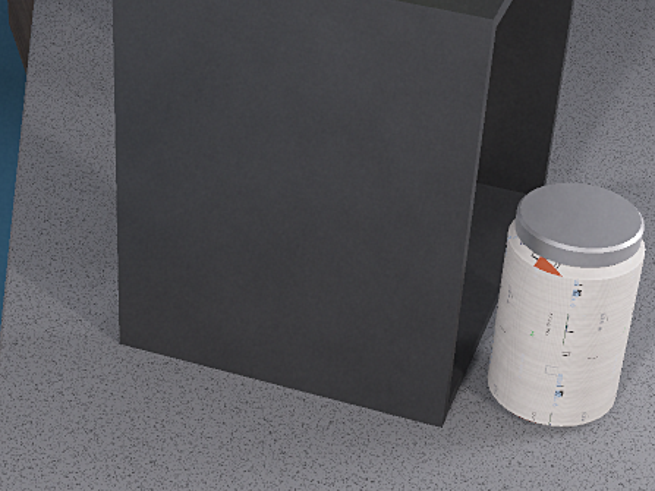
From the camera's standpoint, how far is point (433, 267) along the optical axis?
3.380ft

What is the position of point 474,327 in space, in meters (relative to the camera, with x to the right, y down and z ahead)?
(0.104, 0.058, 1.172)

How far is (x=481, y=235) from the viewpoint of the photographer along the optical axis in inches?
50.07

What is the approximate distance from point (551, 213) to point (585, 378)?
112 mm

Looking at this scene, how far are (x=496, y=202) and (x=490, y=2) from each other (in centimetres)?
37.9

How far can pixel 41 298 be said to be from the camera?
119.0cm

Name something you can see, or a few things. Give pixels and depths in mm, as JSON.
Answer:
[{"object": "jar", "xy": [566, 304], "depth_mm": 1040}]

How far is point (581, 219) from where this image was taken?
3.442 ft

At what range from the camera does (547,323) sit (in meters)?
1.05

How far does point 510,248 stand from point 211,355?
0.22 meters

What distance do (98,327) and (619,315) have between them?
1.192 feet

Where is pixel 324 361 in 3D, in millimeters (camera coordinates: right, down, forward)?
(-2, 77, 1098)

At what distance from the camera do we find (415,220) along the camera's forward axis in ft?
3.33

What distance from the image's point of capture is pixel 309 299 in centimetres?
107.5

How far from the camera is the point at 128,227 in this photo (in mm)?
1094
